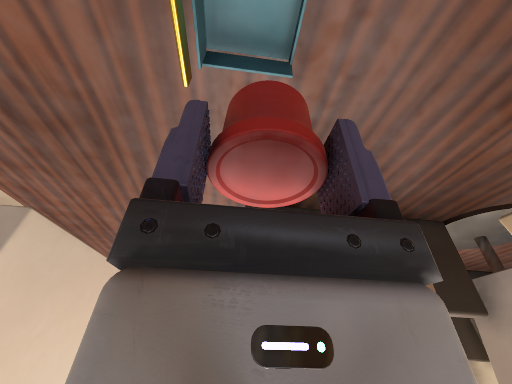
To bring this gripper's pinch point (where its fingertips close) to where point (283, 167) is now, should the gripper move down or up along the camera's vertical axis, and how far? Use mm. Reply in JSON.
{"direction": "down", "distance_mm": 19}

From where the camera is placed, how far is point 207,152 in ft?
0.401

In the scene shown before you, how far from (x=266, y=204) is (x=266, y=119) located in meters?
0.060

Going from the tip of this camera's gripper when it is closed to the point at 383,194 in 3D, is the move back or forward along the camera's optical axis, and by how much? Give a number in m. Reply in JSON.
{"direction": "back", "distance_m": 0.039}

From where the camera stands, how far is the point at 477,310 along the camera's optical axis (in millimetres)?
451

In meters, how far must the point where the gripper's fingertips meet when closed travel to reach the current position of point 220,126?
0.249

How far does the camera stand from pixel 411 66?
0.269 m

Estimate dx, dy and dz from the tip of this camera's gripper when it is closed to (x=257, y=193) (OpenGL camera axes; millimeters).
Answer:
(-6, -33, -7)

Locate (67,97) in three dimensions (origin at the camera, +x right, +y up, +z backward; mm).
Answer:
(-279, 140, -325)

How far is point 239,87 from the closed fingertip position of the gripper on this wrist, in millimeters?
208

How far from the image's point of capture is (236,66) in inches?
9.21

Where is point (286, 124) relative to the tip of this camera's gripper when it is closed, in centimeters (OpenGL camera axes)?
(0.6, -0.2, 3.2)

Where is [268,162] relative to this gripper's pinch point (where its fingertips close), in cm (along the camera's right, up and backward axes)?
(-0.1, -1.7, 1.6)

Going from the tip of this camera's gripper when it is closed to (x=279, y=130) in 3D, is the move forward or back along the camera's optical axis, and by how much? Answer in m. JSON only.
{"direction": "back", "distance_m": 0.035}

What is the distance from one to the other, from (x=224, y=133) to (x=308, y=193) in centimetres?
6.0

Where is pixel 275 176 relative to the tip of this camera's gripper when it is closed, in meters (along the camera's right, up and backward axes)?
(0.004, -0.023, 0.007)

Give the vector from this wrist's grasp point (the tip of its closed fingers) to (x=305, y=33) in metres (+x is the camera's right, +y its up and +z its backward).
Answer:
(0.048, 0.146, -0.119)

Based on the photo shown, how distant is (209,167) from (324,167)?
0.058 metres

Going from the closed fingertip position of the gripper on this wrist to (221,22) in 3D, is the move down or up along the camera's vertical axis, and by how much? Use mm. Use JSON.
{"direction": "up", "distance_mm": 148}

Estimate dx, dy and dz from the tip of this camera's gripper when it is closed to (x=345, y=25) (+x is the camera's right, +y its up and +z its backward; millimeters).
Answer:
(90, 149, -111)
